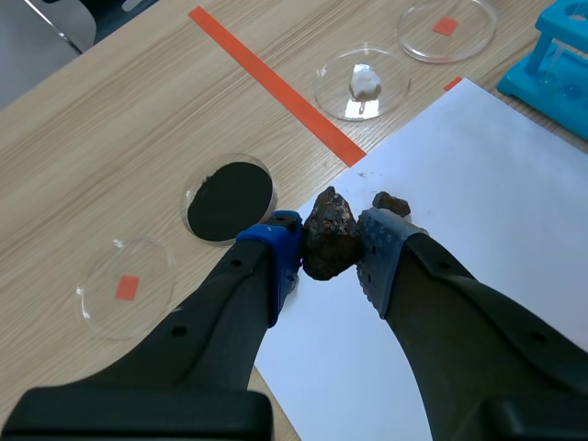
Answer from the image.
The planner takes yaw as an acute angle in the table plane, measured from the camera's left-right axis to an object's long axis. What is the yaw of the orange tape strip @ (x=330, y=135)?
~54 degrees.
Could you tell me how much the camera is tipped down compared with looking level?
~62 degrees.
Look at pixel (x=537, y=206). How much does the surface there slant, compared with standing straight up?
~90 degrees.
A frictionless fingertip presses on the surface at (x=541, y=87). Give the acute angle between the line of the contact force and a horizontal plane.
~87 degrees.
